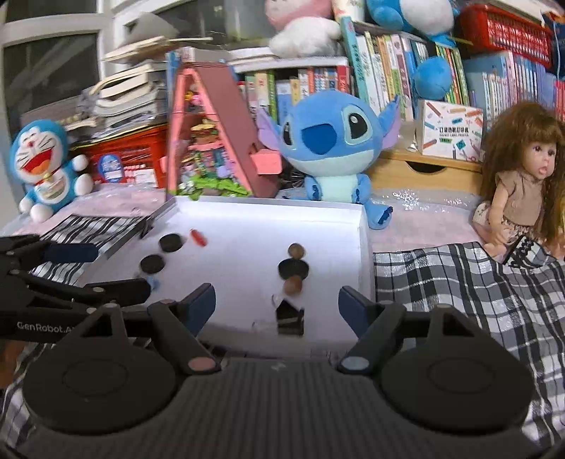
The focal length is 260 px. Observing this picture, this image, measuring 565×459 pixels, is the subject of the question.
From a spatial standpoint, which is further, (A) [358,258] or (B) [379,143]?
(B) [379,143]

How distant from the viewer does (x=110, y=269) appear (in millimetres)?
269

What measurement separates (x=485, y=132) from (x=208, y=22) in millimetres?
774

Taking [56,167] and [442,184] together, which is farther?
[56,167]

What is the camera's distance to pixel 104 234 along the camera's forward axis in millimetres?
368

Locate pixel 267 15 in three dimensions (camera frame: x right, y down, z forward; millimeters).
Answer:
(-25, -456, 440)

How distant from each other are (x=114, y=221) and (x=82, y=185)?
22.7 centimetres

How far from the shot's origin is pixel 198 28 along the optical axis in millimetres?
612

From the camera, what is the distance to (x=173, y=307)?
0.298 ft

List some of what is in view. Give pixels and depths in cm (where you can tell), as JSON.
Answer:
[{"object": "long-haired doll", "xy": [523, 184]}, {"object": "white tray", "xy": [364, 247]}, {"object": "black clip", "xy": [290, 318], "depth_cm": 19.2}, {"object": "blue cat plush", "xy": [42, 166]}]

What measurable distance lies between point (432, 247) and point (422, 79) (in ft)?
0.89

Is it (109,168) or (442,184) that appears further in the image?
(109,168)

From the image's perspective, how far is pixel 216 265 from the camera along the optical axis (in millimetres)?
293

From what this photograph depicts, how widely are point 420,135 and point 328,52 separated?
21.8 cm

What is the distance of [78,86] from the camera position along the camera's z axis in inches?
21.40

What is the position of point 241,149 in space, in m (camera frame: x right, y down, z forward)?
(-0.055, -0.110, 0.369)

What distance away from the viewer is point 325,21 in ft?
1.26

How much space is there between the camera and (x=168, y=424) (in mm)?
35
